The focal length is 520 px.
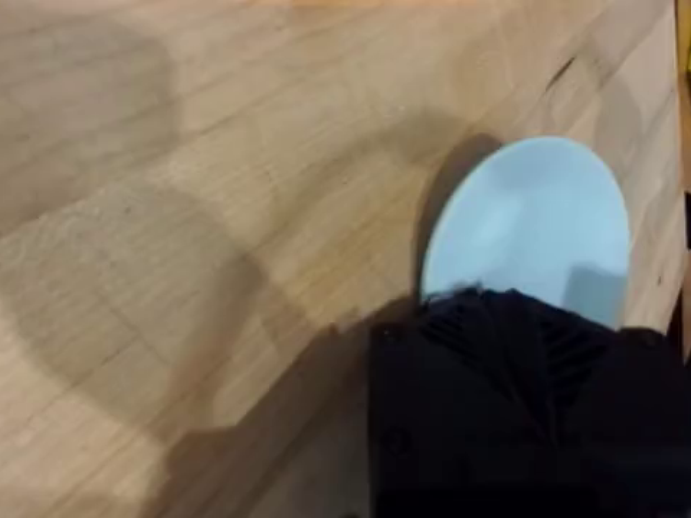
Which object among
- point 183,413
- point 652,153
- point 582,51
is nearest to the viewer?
point 183,413

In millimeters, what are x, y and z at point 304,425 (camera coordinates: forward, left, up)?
(152, 12, -48)

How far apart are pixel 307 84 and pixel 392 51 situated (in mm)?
44

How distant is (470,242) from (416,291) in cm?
2.8

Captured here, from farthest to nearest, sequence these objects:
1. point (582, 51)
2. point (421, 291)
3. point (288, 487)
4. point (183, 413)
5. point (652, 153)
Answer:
point (652, 153)
point (582, 51)
point (421, 291)
point (288, 487)
point (183, 413)

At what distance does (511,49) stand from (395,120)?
4.08 inches

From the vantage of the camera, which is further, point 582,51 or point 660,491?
point 582,51

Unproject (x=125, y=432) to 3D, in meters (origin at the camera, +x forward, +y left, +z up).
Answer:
(0.112, 0.046, -0.037)

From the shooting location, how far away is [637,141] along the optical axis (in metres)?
0.43

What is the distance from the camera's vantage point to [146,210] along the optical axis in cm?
11.3

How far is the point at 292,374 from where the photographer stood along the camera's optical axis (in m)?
0.15

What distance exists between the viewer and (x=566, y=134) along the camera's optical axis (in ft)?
1.00

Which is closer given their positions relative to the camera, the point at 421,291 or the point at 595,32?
the point at 421,291

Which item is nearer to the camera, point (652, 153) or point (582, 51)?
point (582, 51)

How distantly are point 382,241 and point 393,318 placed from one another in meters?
0.03

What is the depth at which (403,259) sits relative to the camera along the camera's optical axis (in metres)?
0.19

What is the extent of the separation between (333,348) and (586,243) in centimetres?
11.8

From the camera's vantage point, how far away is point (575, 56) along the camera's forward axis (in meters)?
0.31

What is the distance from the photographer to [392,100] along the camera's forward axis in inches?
6.97

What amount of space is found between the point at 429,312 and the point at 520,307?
0.04 metres

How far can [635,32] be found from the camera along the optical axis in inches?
16.17

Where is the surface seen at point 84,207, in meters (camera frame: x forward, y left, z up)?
(0.104, 0.051, 0.010)

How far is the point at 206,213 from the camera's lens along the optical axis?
0.12 metres
